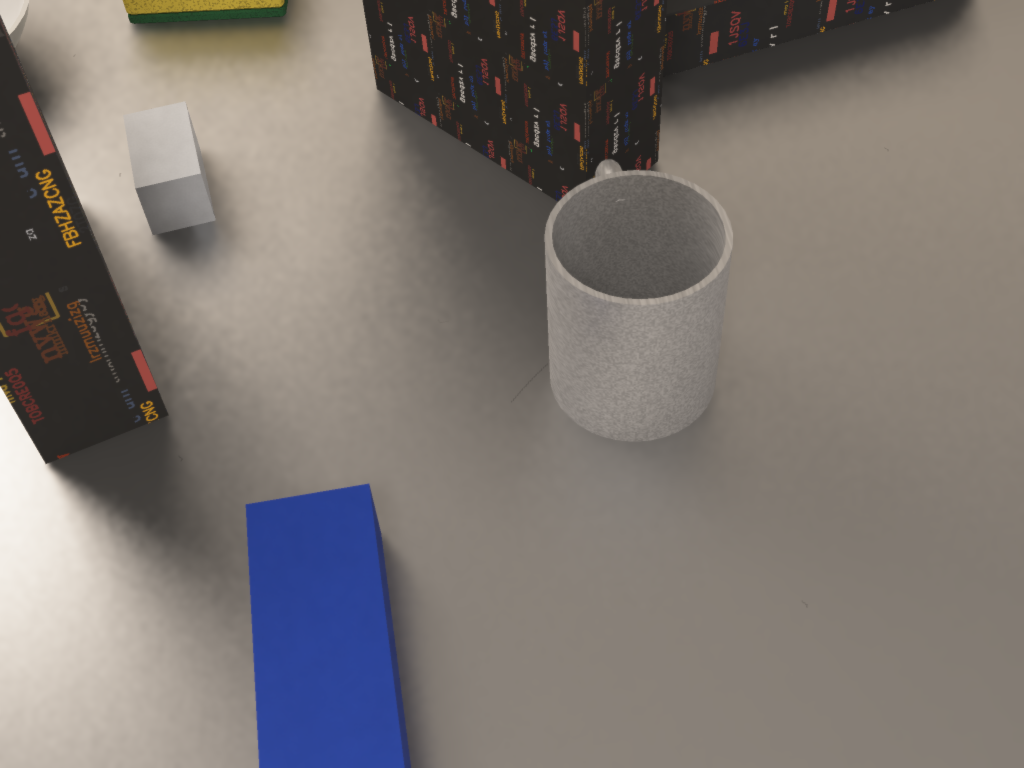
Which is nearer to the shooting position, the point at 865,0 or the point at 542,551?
the point at 542,551

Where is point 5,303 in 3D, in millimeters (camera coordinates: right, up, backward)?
(-200, 32, -509)

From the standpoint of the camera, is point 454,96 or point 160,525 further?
point 454,96

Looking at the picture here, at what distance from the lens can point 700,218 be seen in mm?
551

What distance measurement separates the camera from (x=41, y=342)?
0.532 m

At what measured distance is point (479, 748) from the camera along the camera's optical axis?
492 millimetres

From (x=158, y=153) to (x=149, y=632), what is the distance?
259 millimetres

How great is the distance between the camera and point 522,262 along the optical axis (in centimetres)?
64.8

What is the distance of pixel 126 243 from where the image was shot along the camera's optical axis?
66.9 cm

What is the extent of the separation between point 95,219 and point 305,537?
0.266m

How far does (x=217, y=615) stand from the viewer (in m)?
0.533

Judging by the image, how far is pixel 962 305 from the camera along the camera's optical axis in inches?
24.28

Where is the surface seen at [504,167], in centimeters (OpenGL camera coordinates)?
(-0.4, 11.6, -68.9)

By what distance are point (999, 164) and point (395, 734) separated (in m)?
0.439

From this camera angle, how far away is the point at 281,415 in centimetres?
59.5

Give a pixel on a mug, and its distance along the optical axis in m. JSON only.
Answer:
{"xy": [636, 342], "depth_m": 0.522}

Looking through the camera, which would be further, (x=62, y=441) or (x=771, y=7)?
(x=771, y=7)

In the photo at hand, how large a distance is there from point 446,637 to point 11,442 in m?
0.229
